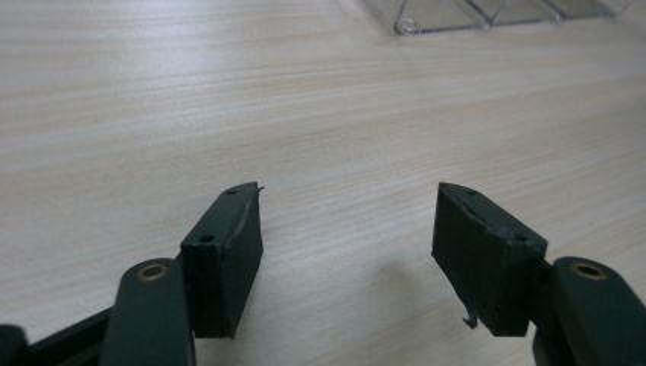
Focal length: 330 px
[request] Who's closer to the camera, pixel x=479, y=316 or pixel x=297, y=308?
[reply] pixel x=479, y=316
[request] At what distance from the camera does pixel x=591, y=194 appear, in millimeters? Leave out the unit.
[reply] 159
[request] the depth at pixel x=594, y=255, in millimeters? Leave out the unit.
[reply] 140
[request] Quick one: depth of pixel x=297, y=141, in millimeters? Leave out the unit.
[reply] 139
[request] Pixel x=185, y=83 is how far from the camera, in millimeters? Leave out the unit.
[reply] 143
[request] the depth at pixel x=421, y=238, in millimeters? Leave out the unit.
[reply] 127
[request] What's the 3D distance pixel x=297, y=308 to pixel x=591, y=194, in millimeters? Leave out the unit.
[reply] 153
